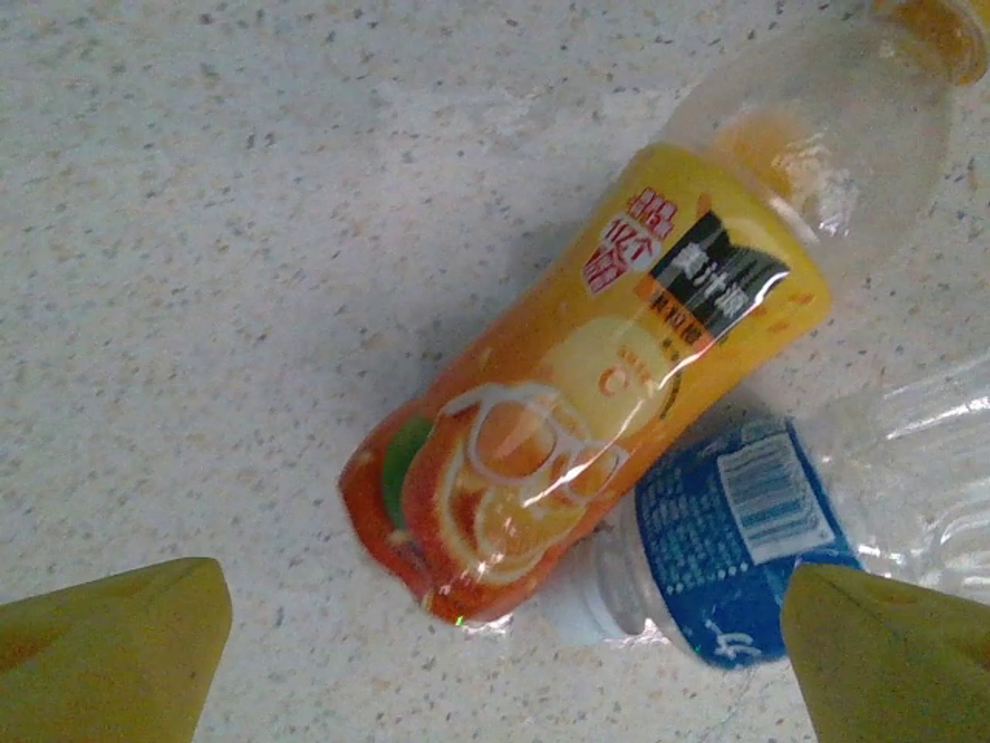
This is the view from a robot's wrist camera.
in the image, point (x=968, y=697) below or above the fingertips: below
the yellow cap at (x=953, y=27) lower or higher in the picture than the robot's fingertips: higher
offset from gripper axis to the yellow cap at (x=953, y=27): right 10 centimetres, then up 8 centimetres
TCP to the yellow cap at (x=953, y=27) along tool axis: 9 centimetres
